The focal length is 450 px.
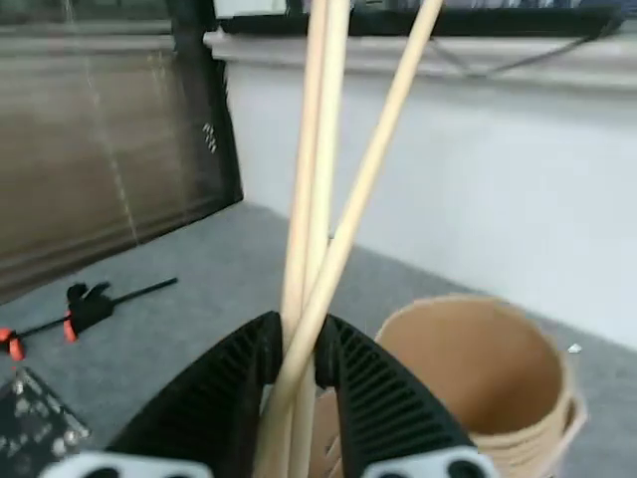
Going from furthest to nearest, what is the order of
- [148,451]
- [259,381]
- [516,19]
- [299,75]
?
[299,75] → [516,19] → [259,381] → [148,451]

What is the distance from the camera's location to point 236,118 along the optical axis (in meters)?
0.703

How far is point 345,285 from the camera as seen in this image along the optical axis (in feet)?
1.711

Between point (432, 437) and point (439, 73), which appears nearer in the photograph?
point (432, 437)

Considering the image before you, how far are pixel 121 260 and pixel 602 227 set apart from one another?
0.552 m

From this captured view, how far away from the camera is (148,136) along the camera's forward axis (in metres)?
0.662

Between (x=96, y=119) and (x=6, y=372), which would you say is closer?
(x=6, y=372)

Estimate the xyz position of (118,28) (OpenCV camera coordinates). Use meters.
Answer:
(-0.278, -0.278, 0.592)

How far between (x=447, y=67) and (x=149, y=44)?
429mm

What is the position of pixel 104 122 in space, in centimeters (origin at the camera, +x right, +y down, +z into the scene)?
(-30.8, -15.9, 61.3)

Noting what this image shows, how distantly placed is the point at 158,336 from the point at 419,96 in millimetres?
363

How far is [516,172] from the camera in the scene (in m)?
0.432

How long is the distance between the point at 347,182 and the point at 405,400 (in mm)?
504

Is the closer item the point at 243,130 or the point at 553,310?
the point at 553,310

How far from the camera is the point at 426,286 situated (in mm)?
513

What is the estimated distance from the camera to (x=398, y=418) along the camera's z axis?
0.090m

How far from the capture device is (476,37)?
0.387 metres

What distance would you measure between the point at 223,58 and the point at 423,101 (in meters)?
0.320

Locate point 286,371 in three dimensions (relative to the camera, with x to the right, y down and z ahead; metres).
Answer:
(-0.012, 0.035, 0.120)

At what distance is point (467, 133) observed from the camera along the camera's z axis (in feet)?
1.475

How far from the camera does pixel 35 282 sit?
597 mm

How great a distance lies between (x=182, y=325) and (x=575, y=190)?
15.73 inches

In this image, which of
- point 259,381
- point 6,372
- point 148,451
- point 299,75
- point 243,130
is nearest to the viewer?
point 148,451
